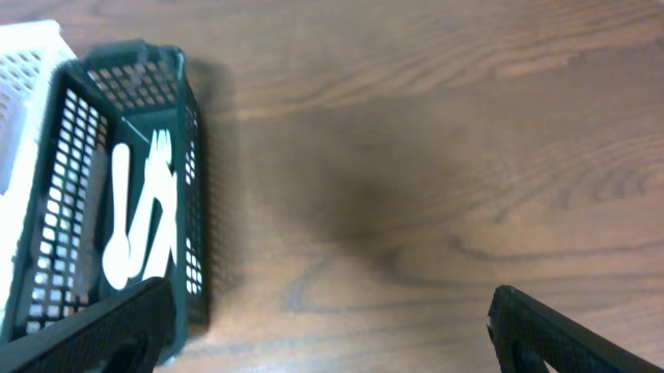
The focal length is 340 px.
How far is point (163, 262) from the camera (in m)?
0.324
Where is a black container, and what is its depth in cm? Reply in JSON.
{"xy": [120, 96], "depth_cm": 37.5}
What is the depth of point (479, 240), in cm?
33.5
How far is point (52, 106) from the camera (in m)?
0.308
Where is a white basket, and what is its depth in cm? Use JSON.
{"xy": [35, 50], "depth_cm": 36.6}
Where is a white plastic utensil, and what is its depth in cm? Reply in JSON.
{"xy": [116, 252], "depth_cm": 32.8}
